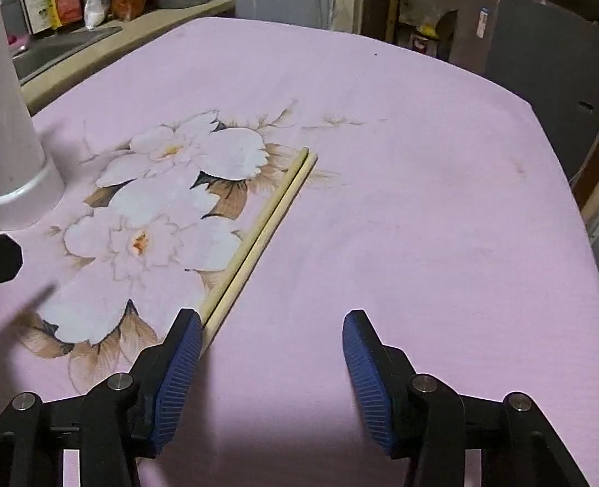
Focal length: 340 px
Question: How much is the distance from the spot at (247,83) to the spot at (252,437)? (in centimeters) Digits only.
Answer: 25.5

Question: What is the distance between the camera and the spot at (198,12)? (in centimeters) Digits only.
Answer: 48.0

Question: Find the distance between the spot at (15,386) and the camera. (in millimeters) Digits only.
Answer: 96

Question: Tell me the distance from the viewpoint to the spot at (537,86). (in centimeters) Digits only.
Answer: 74.3

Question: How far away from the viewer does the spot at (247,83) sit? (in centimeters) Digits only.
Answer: 25.8

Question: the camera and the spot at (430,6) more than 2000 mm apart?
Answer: no

